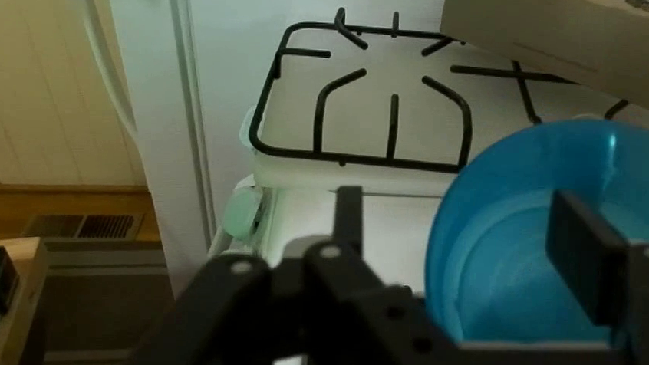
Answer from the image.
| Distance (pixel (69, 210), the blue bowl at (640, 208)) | 69.2 inches. |
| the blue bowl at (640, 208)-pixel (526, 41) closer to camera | The blue bowl at (640, 208). |
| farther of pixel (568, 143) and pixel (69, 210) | Pixel (69, 210). |
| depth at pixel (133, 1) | 25.1 inches. |
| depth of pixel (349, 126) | 17.8 inches. |
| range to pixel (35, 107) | 62.6 inches. |
